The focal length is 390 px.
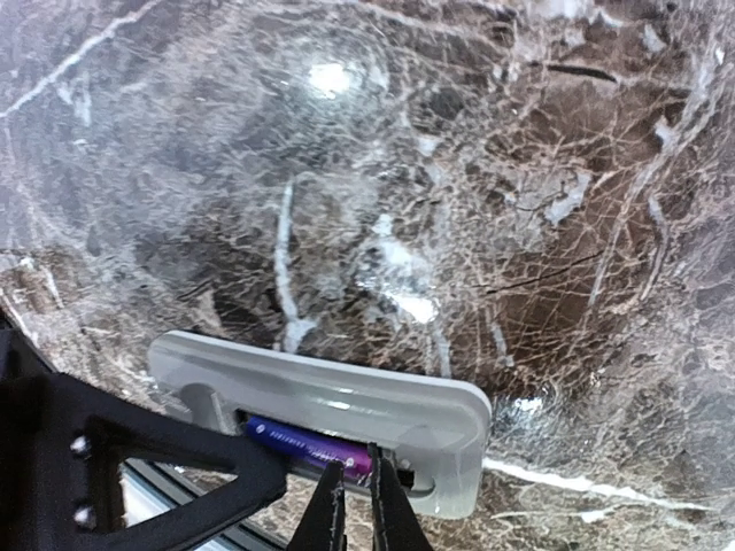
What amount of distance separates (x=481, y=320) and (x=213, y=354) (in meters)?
0.09

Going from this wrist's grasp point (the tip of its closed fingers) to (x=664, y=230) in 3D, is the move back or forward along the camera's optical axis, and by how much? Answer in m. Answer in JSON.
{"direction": "back", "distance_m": 0.018}

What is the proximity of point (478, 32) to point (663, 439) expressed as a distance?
0.415 feet

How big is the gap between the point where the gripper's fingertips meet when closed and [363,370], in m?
0.03

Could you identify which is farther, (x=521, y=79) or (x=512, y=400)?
(x=512, y=400)

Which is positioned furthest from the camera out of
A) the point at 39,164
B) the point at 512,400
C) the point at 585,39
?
the point at 39,164

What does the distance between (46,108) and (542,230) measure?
249mm

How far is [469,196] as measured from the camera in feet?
0.31

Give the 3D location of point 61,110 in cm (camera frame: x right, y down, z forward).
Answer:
(-15.7, -8.8, 15.5)

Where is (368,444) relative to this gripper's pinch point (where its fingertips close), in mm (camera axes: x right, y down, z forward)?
(3, -5, 9)

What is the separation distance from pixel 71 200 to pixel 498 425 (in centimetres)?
22.0

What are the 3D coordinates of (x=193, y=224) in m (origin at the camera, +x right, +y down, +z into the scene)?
(-0.059, -0.019, 0.134)

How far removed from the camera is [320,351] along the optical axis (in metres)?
0.13

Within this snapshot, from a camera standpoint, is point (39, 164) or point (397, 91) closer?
point (397, 91)

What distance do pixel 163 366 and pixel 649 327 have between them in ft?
0.52

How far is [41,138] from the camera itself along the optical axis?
0.17m

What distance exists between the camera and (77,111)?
0.489 feet

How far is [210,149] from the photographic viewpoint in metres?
0.12

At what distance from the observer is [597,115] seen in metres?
0.08

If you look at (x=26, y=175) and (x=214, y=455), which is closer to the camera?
(x=214, y=455)

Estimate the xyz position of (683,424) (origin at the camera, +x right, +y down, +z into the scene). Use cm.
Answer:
(9.8, 4.4, 8.4)

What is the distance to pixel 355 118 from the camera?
10.0cm

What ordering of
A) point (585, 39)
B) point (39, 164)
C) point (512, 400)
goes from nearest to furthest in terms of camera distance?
point (585, 39) < point (512, 400) < point (39, 164)

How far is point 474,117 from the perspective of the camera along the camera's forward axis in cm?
8.8

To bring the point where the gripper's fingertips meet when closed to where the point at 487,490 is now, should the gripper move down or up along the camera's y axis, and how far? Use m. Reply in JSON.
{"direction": "down", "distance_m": 0.022}

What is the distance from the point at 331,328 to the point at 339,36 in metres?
0.09

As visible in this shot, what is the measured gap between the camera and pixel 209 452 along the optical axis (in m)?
0.11
